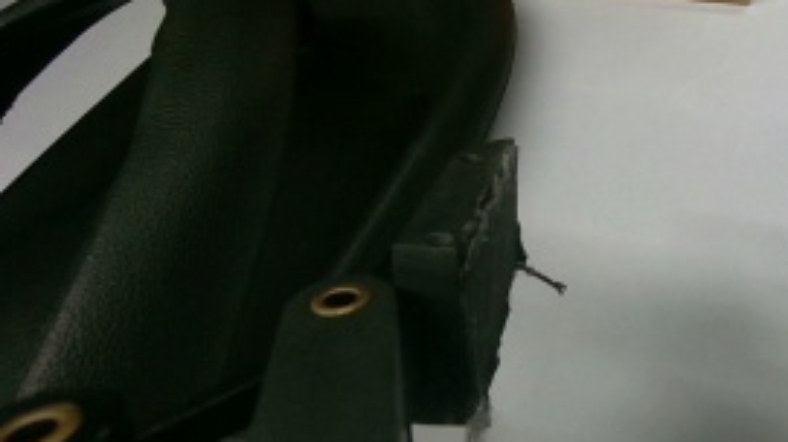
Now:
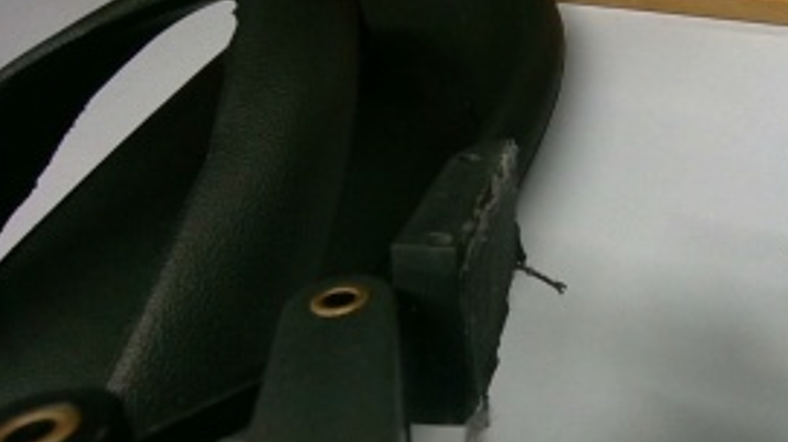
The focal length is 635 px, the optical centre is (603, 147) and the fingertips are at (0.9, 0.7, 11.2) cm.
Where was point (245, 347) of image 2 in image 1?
[173, 343]
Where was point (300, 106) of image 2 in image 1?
[231, 95]
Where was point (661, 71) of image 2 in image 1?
[615, 53]
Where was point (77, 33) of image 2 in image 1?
out of view
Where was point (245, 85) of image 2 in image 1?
[171, 75]
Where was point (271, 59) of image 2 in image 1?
[200, 48]
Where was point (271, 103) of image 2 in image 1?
[200, 92]
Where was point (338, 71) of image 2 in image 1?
[273, 59]
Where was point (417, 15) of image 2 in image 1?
[366, 3]
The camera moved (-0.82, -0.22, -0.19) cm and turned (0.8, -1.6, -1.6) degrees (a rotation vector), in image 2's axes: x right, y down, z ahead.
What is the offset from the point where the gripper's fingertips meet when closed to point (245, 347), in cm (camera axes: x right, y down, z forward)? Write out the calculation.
In image 1: (173, 343)
Lens distortion: small
Without the rotation = (173, 343) rotated by (-0.8, 1.6, 1.6) degrees = (191, 337)
Disparity in x = 191 - 245 = -54 px
Pixels from centre = 191 - 603 = -412 px
Depth = (focal length * move right - pixels from centre * move ahead) / disparity = (635 * (-0.82) - (-412) * (-0.19)) / (-54) = (-520.7 - 78.28) / (-54) = -598.98 / (-54) = 11.1 cm
Right of the camera = (x - centre x) * depth / focal length = (245 - 603) * 11.1 / 635 = -6.3 cm
Down from the camera = (y - centre y) * depth / focal length = (347 - 147) * 11.1 / 635 = 3.5 cm
From the fingertips = (right, down, depth) - fingertips = (-6.3, 3.5, 11.1) - (0.9, 0.7, 11.2) = (-7.2, 2.8, -0.1) cm
Between the fingers? no
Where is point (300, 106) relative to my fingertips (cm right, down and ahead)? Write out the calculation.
In image 1: (231, 95)
Lens distortion: small
Without the rotation = (231, 95) rotated by (-0.8, 1.6, 1.6) degrees = (256, 95)
Disparity in x = 256 - 300 = -44 px
Pixels from centre = 256 - 603 = -347 px
Depth = (focal length * move right - pixels from centre * move ahead) / disparity = (635 * (-0.82) - (-347) * (-0.19)) / (-44) = (-520.7 - 65.93) / (-44) = -586.63 / (-44) = 13.3 cm
Right of the camera = (x - centre x) * depth / focal length = (300 - 603) * 13.3 / 635 = -6.3 cm
Down from the camera = (y - centre y) * depth / focal length = (106 - 147) * 13.3 / 635 = -0.9 cm
From the fingertips = (right, down, depth) - fingertips = (-6.3, -0.9, 13.3) - (0.9, 0.7, 11.2) = (-7.2, -1.6, 2.1) cm
Between the fingers? no
